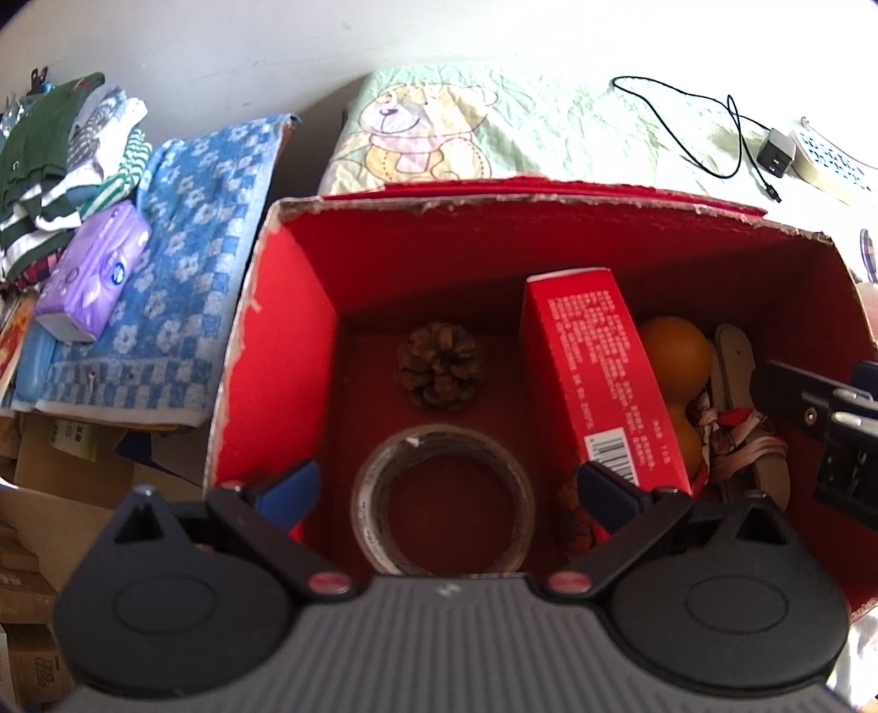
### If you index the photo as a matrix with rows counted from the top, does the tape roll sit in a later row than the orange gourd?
Yes.

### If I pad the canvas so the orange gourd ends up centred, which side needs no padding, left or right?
Left.

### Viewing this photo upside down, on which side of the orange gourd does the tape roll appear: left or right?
Right.

